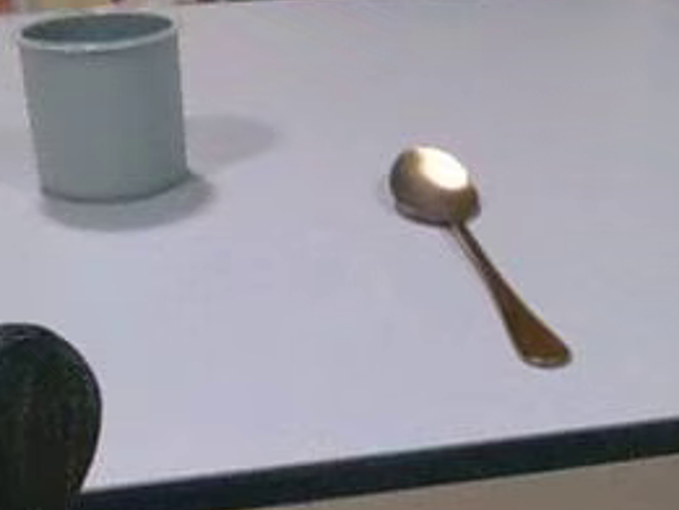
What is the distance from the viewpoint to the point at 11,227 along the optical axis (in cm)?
47.2

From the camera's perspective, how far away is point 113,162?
478 millimetres

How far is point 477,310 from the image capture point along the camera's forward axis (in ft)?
1.312

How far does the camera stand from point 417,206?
0.473 m

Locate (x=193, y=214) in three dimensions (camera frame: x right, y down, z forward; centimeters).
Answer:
(-6.6, -1.8, 48.2)

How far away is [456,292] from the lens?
41.3 cm

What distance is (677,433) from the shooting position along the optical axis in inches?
13.56

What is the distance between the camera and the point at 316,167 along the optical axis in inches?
20.90

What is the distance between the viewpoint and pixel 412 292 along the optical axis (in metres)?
0.413

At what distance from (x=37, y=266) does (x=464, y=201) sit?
18.5 centimetres

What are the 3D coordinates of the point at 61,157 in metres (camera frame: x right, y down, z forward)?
(-0.126, -0.043, 0.479)

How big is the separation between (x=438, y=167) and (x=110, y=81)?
149 millimetres

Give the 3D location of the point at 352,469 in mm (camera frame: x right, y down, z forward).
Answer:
(4, 66, 322)

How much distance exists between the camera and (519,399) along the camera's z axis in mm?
348

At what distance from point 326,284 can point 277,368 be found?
64 mm
